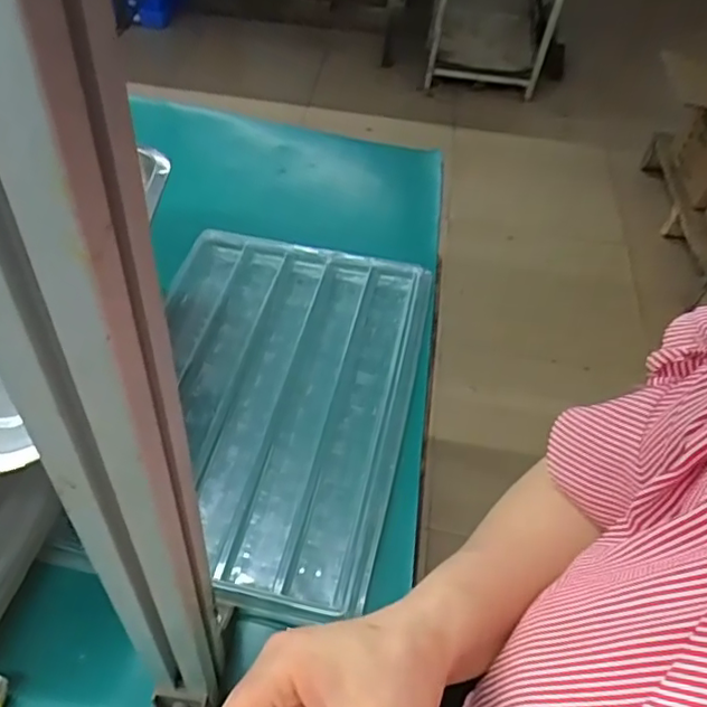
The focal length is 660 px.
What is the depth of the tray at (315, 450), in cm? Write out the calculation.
Endpoints: (300, 245), (300, 623)
Actual size ≈ 28.3 cm
Size in the image = 623 − 245 = 378 px
Depth = focal length × actual size / size in the image = 660 × 28.3 / 378 = 49.4 cm
